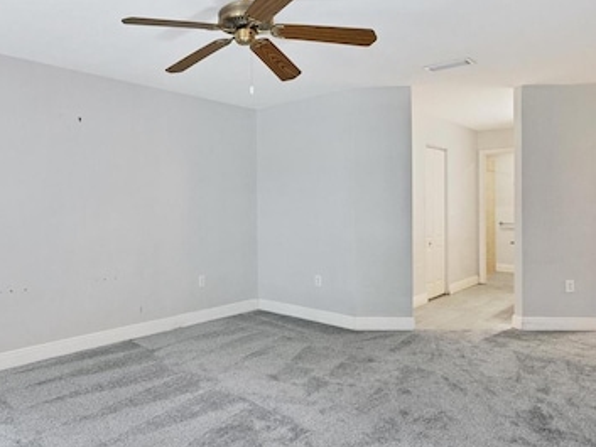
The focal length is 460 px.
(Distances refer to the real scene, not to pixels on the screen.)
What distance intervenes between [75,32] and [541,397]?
387 centimetres

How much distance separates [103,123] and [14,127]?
809 mm

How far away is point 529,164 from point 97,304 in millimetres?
4472

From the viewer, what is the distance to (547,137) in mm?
5162

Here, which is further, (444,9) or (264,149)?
(264,149)

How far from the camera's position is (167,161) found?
4.48 metres

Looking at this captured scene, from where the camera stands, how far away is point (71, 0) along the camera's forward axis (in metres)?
2.38

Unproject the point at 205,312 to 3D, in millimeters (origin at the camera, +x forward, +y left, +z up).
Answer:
(4874, 1034, -961)

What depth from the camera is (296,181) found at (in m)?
5.27

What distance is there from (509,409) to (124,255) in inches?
123

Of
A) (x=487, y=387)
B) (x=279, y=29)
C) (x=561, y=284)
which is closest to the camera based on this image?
(x=279, y=29)

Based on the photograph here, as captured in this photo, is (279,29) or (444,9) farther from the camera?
(444,9)

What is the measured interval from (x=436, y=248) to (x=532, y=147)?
1.85 m

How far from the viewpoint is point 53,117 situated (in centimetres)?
348

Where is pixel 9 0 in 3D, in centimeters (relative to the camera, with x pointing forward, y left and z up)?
(232, 166, 129)

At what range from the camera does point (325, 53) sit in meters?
3.62

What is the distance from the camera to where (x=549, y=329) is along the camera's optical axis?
203 inches

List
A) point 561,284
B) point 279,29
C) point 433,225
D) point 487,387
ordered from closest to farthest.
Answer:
1. point 279,29
2. point 487,387
3. point 561,284
4. point 433,225

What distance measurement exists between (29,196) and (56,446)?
1.99 meters

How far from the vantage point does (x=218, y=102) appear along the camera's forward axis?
5028 mm

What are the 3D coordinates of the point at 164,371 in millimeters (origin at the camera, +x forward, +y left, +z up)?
(3361, 1024, -1118)

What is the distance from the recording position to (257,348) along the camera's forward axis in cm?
406

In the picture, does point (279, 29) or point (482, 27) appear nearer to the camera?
point (279, 29)
